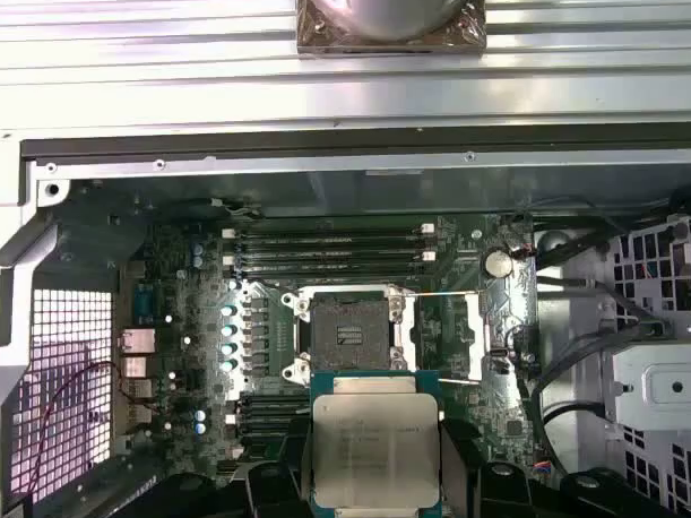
What's the depth to the cpu at (x=374, y=454)?
A. 25.0 cm
B. 9.1 cm
C. 15.1 cm
C
Estimate how far from the lens the surface at (x=525, y=60) is.
A. 37.8 cm
B. 77.6 cm
A
Say the depth of the surface at (x=596, y=320).
A. 34.8 cm
B. 24.0 cm
A
